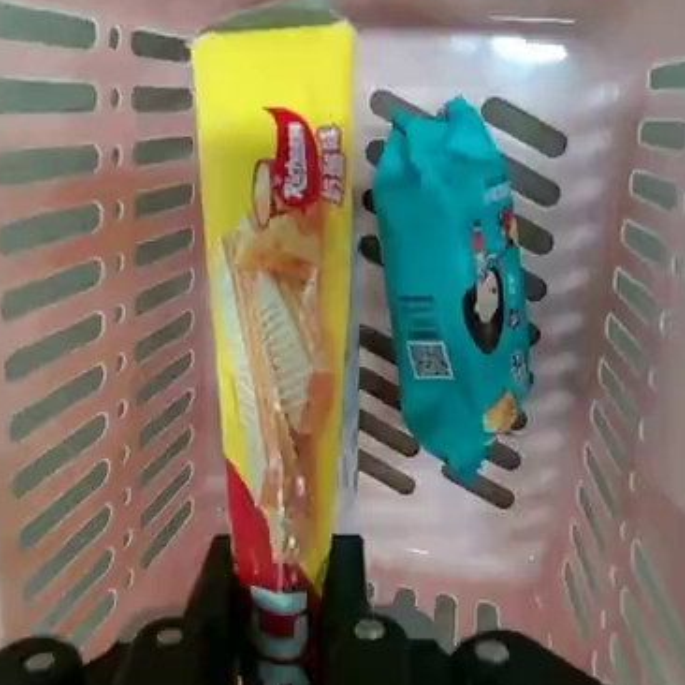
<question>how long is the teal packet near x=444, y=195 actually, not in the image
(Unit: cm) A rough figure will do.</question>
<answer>12</answer>
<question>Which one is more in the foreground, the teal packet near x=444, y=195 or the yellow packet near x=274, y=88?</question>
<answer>yellow packet</answer>
